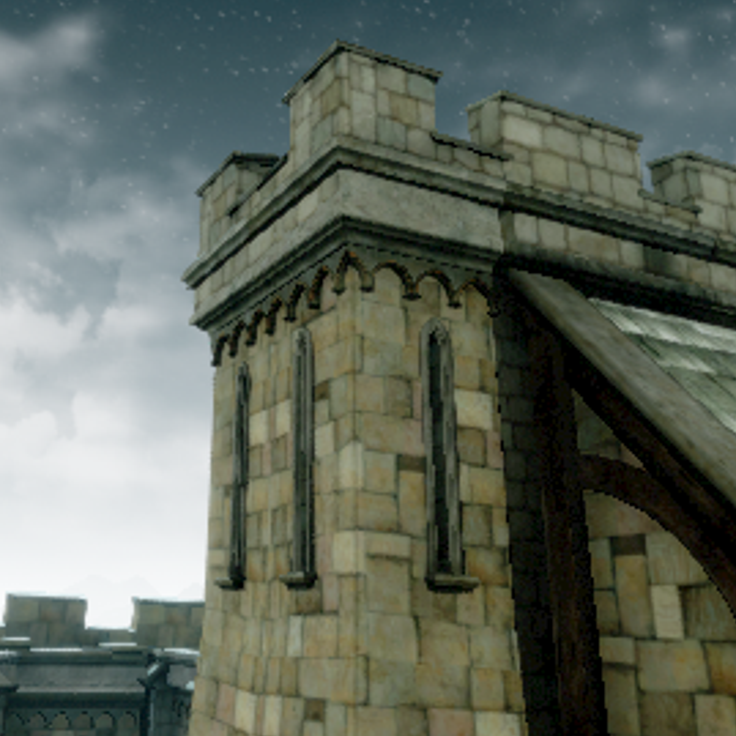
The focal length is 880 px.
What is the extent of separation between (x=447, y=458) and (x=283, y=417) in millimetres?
1879

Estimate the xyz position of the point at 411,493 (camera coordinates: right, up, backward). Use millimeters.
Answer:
(338, -1148, -8573)

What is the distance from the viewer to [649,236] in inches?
427

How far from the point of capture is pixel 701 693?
768cm

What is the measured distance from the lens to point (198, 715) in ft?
33.8

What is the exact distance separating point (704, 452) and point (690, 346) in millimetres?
3034

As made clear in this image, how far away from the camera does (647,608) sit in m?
8.19

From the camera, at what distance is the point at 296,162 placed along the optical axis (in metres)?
9.63

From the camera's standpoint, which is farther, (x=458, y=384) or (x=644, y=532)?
(x=458, y=384)

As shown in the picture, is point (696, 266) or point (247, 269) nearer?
point (247, 269)

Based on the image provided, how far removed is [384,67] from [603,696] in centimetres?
649

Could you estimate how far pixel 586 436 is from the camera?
29.4 ft

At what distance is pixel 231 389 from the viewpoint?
36.1ft

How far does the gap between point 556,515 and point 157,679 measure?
54.0ft

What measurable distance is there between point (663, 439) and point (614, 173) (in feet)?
13.7

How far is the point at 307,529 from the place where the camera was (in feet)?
28.8

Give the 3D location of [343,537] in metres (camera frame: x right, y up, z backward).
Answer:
(-0.30, -1.52, -8.28)

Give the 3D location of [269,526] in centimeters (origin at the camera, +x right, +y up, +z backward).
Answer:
(-113, -167, -959)

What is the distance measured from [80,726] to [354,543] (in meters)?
17.3

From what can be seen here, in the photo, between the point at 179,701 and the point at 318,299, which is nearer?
the point at 318,299

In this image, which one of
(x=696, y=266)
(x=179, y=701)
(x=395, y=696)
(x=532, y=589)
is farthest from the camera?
(x=179, y=701)

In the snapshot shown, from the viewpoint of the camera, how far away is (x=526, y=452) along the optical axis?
943 cm

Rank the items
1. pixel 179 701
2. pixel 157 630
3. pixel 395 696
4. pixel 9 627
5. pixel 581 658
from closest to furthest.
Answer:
pixel 395 696 → pixel 581 658 → pixel 179 701 → pixel 9 627 → pixel 157 630
